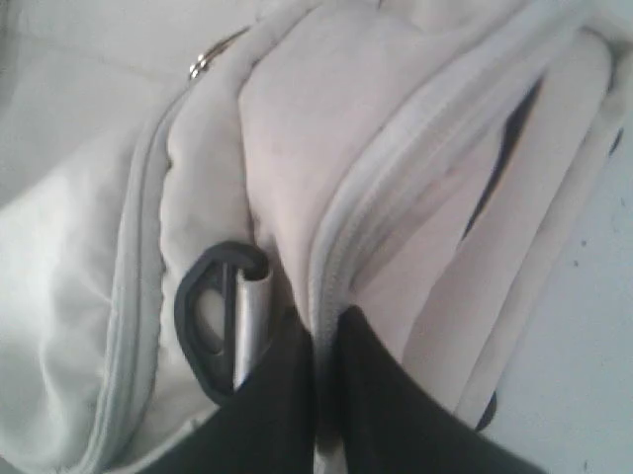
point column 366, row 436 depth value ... 7 cm
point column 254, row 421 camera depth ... 7 cm
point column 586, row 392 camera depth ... 22 cm
